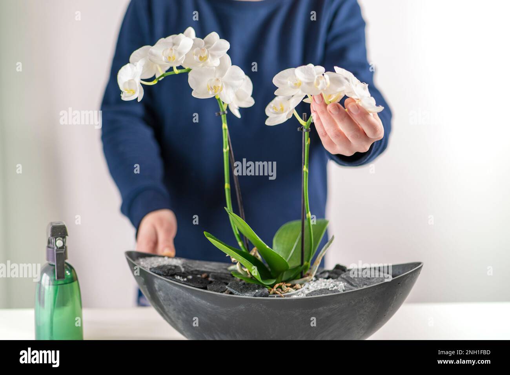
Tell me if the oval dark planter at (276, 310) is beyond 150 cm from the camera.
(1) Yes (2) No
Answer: 2
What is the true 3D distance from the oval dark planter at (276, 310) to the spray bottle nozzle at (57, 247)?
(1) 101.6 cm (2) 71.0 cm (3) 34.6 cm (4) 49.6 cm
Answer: 3
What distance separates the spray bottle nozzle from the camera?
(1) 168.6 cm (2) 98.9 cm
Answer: 2
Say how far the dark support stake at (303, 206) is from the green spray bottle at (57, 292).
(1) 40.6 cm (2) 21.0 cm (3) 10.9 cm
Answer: 1
